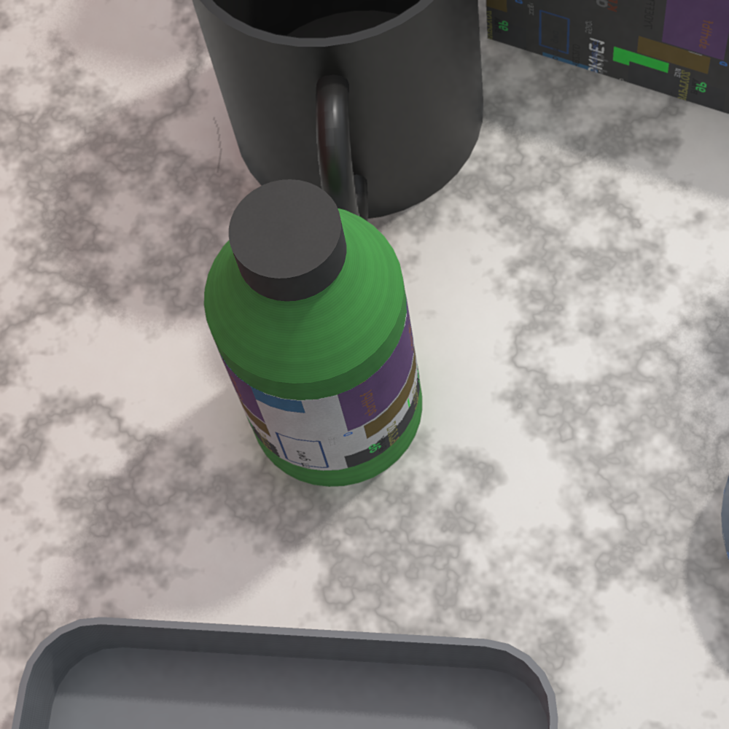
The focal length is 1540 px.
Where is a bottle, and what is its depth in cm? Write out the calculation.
Position in the image: (316, 334)
Edge pixels: (226, 369), (405, 294)
Apparent span = sqrt((405 - 226)**2 + (369 - 294)**2) = 194 px
Actual span ~ 5.6 cm
Distance from the camera = focal length * actual span / apparent span = 1540 * 5.6 / 194 = 44.5 cm
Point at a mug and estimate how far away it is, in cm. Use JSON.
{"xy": [362, 76], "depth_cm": 46.5}
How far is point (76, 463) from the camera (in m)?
0.511
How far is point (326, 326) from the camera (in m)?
0.417
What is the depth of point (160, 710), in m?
0.469
